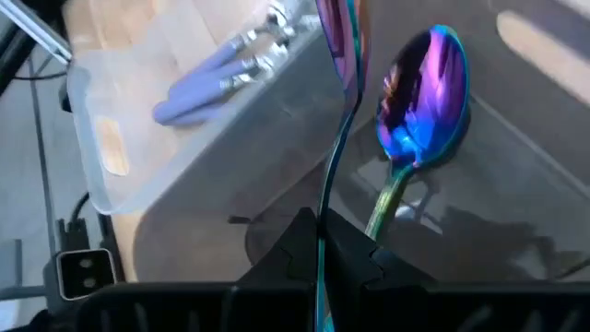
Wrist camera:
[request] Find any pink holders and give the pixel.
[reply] Not visible
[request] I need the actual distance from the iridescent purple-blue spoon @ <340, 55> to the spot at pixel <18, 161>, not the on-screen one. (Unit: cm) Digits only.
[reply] 54
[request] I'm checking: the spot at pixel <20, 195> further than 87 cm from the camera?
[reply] No
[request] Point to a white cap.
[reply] No white cap in view
